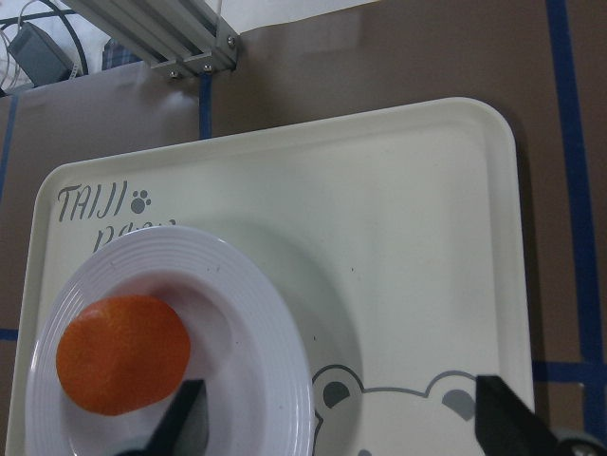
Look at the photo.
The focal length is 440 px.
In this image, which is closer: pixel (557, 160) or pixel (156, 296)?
Pixel (557, 160)

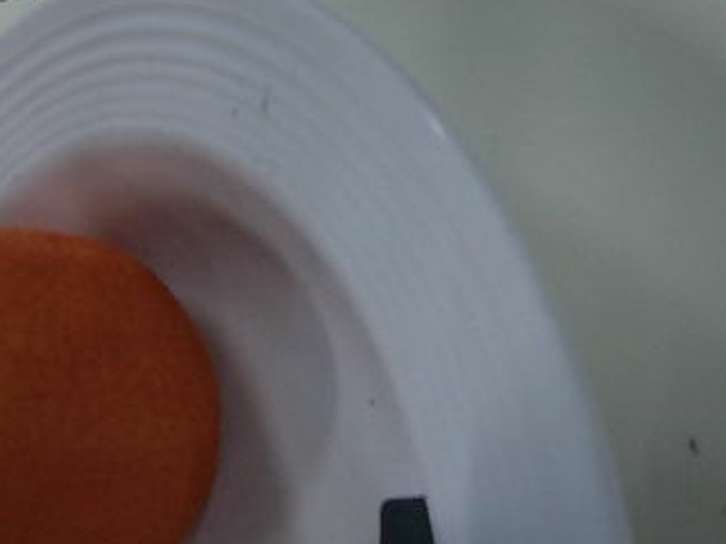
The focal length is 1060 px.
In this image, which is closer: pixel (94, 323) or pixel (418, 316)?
Pixel (418, 316)

